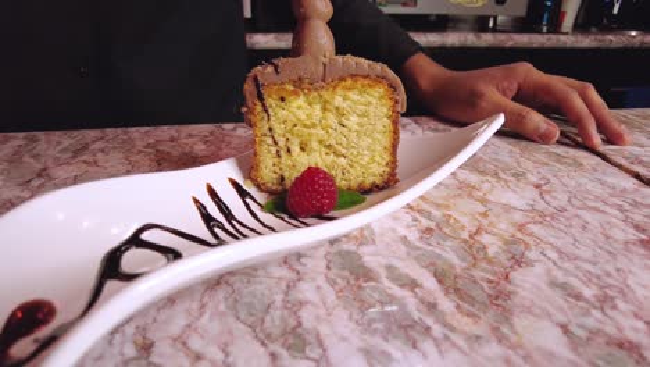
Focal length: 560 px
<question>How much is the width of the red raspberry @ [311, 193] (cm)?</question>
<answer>About 1.9 centimetres across.</answer>
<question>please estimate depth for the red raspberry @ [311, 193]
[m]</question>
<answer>The depth is 0.227 metres.</answer>
